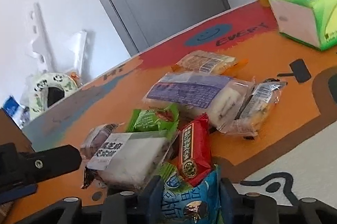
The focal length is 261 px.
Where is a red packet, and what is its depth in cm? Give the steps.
Position in the image: (195, 150)
Endpoints: (178, 152), (210, 149)
Apparent span = √((210 - 178)² + (152 - 149)²) = 32 px
Physical span ≈ 2.4 cm
Distance from the camera = focal length × physical span / apparent span = 261 × 2.4 / 32 = 19.6 cm
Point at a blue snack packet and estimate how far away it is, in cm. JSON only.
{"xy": [193, 206], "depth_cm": 12.1}
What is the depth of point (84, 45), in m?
1.689
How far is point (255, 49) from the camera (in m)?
0.333
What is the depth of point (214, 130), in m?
0.227
